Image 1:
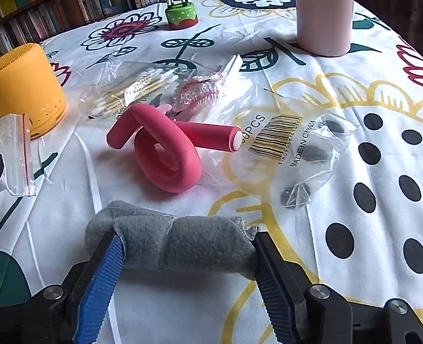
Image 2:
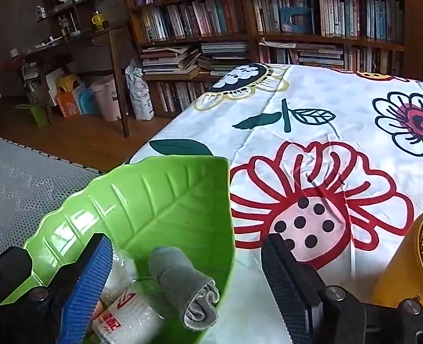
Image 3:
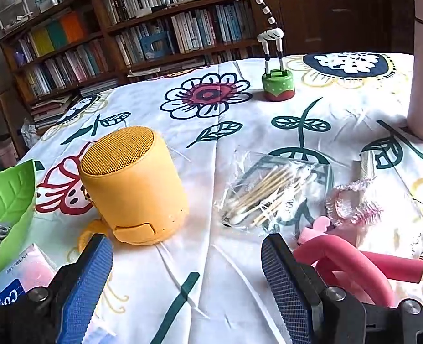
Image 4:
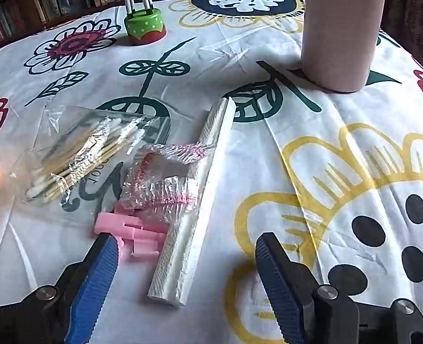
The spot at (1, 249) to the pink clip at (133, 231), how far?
I'd say 3.6 inches.
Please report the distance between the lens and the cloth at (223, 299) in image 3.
It's roughly 7.0 inches from the lens.
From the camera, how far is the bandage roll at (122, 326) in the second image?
It's about 5.7 inches away.
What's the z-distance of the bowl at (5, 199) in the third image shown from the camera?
I'd estimate 12.4 inches.
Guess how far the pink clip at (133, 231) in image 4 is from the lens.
Depth: 5.3 inches.
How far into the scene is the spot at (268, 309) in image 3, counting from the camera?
Estimated at 6.5 inches.
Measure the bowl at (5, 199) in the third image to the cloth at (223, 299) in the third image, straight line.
13.0 inches
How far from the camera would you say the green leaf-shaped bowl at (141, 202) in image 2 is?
About 10.3 inches.
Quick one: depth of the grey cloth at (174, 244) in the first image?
It's 4.5 inches away.
